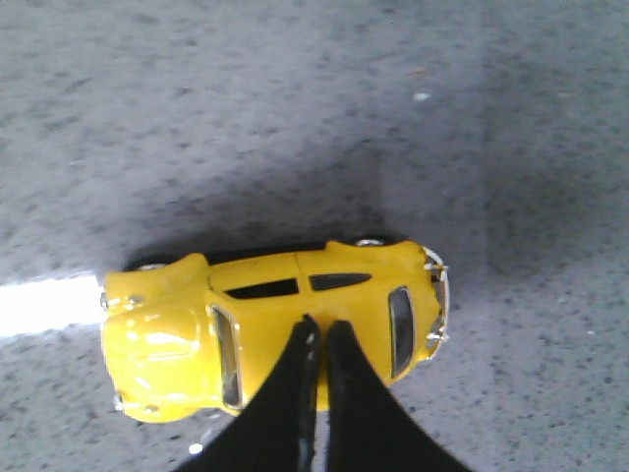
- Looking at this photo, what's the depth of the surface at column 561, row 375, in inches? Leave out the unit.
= 7.5
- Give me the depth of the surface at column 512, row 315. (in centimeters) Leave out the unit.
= 18.2
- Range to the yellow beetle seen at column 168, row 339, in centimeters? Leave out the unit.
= 12.5
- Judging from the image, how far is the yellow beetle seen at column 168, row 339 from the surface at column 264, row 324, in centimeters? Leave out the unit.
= 2.5
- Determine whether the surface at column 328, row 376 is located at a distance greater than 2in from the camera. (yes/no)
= Yes
